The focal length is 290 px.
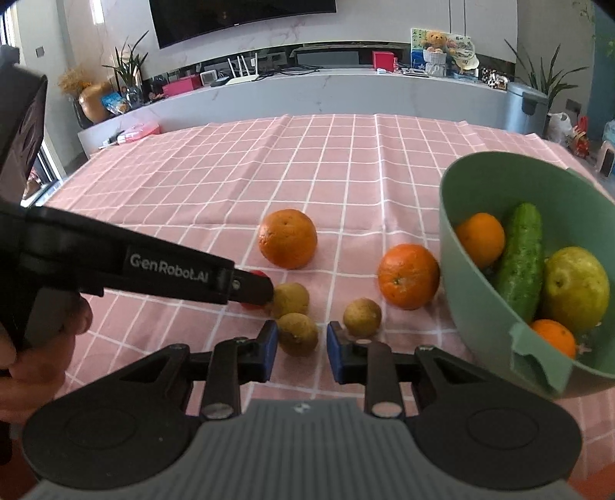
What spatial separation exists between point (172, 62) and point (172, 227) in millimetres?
2033

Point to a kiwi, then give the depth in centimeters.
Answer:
(298,334), 16.2 centimeters

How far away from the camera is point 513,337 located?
0.270 ft

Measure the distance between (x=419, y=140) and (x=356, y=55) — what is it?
1.531 m

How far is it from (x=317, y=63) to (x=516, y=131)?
124.5cm

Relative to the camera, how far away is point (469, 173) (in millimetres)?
178

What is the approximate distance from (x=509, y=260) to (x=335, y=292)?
0.410ft

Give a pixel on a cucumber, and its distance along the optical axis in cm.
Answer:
[520,262], 14.3 cm

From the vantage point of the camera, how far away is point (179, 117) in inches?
64.21

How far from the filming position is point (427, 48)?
1.229 m

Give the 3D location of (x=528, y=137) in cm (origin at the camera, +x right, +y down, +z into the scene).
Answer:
(44.6, -24.1, 40.1)

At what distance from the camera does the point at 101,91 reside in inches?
61.30

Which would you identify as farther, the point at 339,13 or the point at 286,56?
the point at 286,56

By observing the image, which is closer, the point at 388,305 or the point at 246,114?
the point at 388,305

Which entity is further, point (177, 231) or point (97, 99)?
point (97, 99)

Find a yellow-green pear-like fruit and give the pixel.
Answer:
(577, 287)

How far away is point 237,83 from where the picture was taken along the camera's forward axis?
56.80 inches

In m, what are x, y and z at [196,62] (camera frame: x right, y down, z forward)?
(-0.745, -1.366, 1.561)

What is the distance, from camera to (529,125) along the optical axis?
97.7cm

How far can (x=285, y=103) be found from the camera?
1.503 meters

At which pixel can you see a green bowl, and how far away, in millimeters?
[477,307], 110 millimeters
